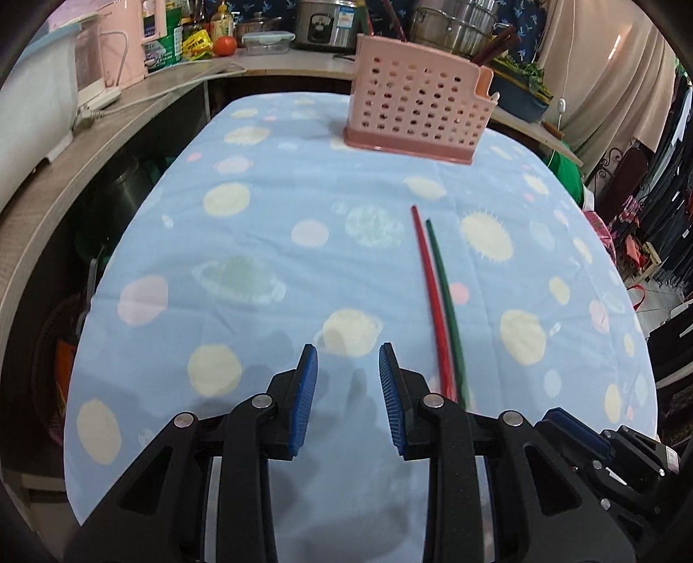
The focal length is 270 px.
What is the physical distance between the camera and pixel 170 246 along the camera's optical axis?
0.602 feet

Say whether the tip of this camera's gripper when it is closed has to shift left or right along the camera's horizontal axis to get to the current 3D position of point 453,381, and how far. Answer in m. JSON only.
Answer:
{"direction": "right", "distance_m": 0.070}

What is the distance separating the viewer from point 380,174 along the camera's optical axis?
271mm

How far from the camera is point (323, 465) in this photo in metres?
0.121

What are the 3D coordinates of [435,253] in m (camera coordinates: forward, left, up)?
(0.217, -0.075, 0.024)

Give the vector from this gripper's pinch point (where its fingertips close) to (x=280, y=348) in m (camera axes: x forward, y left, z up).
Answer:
(0.025, 0.041, -0.007)

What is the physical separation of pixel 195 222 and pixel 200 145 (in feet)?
0.512

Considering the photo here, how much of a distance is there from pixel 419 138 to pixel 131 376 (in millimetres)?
375

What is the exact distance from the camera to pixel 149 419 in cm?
11.3

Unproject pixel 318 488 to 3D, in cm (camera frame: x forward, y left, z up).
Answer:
(11.2, 1.6, -11.3)

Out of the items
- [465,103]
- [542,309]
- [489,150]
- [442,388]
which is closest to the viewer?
[442,388]

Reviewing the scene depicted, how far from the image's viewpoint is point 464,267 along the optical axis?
0.214 meters

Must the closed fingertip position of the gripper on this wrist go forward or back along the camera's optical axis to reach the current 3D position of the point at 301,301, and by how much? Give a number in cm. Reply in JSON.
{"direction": "forward", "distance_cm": 4.5}

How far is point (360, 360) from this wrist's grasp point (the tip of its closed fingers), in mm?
33

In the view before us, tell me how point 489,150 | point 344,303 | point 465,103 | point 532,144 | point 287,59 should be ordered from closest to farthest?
1. point 344,303
2. point 465,103
3. point 489,150
4. point 287,59
5. point 532,144

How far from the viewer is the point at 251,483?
0.149 feet

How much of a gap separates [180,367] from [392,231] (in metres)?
0.193

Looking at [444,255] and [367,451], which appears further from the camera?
[444,255]

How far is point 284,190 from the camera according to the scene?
0.772ft

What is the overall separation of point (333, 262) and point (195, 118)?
0.558 metres

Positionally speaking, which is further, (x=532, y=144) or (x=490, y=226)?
(x=532, y=144)

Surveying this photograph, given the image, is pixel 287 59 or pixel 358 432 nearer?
pixel 358 432

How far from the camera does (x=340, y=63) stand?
504 millimetres

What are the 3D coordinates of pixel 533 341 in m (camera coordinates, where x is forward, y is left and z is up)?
(0.181, -0.158, -0.052)

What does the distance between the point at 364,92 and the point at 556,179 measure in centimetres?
45.8

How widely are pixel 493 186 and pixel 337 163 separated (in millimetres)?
208

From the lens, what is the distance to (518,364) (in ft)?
0.553
